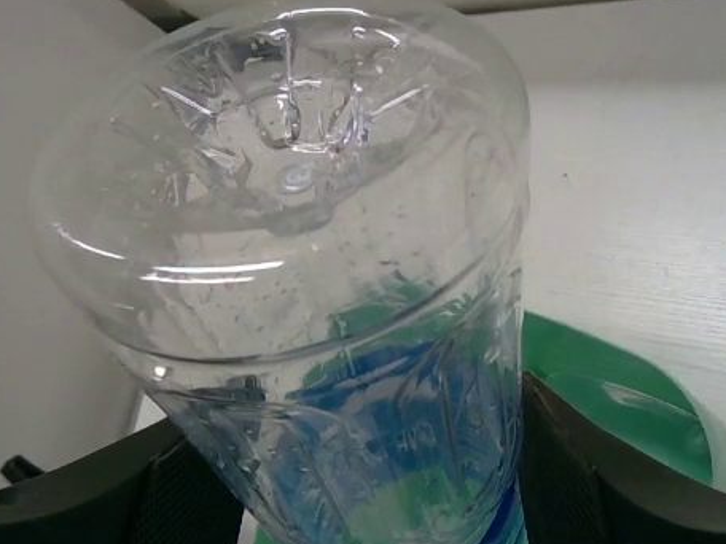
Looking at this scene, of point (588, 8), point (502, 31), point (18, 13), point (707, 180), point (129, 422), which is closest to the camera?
point (707, 180)

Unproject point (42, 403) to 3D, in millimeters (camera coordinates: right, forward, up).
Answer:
(-404, 809, -167)

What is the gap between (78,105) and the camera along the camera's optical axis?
0.778 meters

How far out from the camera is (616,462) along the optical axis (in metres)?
0.087

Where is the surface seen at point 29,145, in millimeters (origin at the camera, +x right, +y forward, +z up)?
(-377, 746, 143)

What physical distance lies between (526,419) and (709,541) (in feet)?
0.261

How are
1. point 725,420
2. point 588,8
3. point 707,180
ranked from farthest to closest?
point 588,8 → point 707,180 → point 725,420

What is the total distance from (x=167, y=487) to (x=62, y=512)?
0.026 metres

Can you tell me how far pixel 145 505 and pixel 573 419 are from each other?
70 millimetres

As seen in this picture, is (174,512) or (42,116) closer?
(174,512)

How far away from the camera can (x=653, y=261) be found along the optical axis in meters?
0.486

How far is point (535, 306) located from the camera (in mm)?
538

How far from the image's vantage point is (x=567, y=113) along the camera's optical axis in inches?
22.13

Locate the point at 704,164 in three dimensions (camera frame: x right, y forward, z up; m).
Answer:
(0.273, 0.480, 0.086)

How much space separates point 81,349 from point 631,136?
0.710 m

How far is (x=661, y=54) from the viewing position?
0.522 metres

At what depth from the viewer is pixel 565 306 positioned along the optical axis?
0.521 m

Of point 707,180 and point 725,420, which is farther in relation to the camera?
point 707,180

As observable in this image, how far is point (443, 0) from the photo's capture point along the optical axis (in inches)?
25.44

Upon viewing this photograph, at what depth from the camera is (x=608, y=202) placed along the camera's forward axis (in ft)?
1.707

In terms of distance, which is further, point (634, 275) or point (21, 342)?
point (21, 342)

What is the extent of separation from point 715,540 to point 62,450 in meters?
0.929

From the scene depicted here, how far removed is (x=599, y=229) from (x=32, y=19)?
25.34 inches
